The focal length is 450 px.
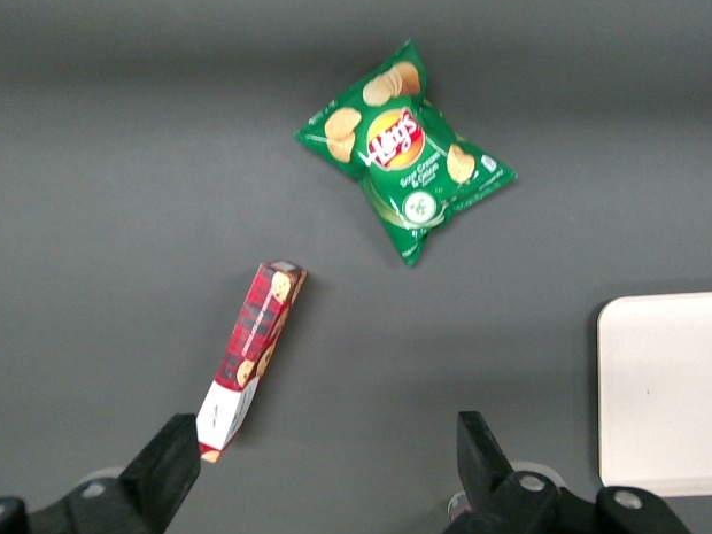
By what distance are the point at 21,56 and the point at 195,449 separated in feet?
2.11

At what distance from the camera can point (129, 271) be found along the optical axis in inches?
22.77

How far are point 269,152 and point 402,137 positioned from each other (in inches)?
7.06

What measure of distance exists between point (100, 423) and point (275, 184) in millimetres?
397

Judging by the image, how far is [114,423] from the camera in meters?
0.59

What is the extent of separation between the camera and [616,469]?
0.59 m

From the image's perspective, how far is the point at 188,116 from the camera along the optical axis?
563 mm

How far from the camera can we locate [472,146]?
1.744 feet

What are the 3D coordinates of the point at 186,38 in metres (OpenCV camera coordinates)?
(-0.212, -0.286, 0.557)

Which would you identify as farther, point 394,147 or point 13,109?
point 13,109

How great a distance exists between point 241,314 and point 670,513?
0.44 m

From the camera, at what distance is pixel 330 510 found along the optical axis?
0.60 m

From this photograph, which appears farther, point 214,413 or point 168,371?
point 168,371

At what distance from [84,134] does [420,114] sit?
42.4 cm

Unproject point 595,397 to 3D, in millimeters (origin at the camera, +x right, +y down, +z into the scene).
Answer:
(316, 173, 582)

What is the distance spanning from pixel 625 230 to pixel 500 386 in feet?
0.84

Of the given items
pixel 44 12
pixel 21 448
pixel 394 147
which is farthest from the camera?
pixel 21 448

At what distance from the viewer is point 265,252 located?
57.4 centimetres

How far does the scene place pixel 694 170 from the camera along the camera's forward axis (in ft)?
1.84

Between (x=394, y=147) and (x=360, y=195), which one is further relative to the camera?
(x=360, y=195)

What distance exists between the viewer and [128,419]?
592mm

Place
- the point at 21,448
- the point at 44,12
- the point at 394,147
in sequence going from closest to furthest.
the point at 394,147 → the point at 44,12 → the point at 21,448

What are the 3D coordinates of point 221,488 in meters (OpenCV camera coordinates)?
(-0.183, 0.300, 0.597)
